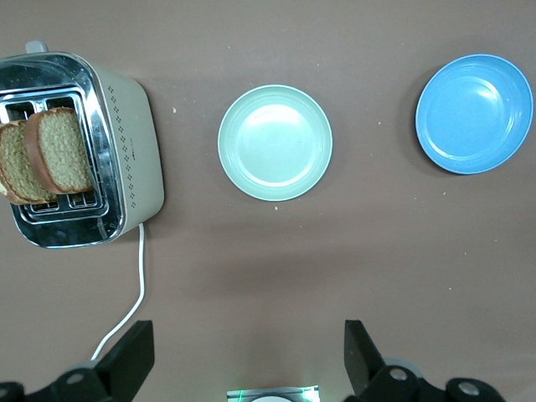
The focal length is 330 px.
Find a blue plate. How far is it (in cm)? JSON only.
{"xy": [475, 106], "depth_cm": 56.1}
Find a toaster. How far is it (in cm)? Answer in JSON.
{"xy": [39, 79], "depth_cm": 39.4}
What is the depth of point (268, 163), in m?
0.586
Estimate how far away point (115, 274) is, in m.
0.640
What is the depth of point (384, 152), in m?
0.585
